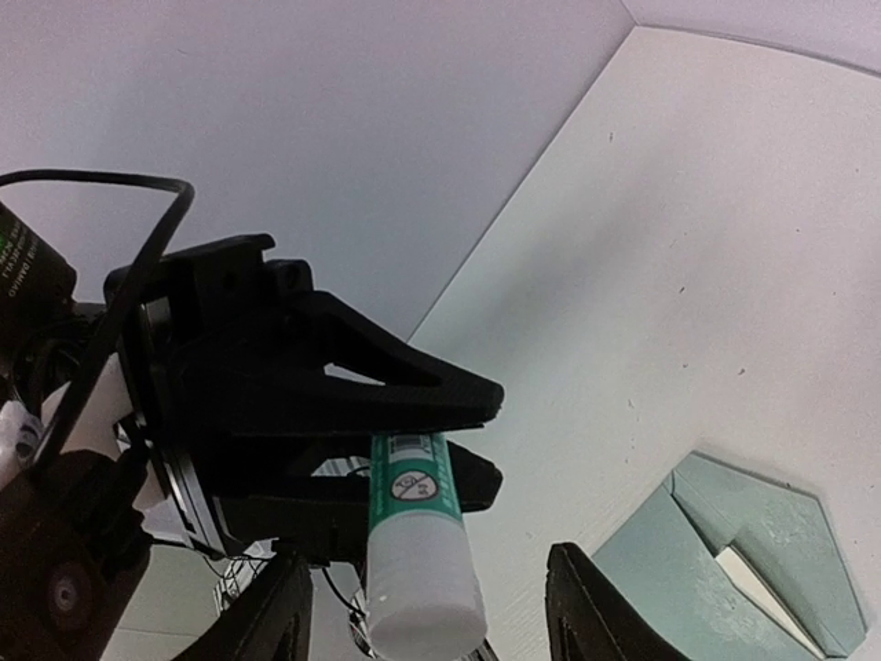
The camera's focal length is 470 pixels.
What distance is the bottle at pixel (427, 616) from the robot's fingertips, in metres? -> approx. 0.025m
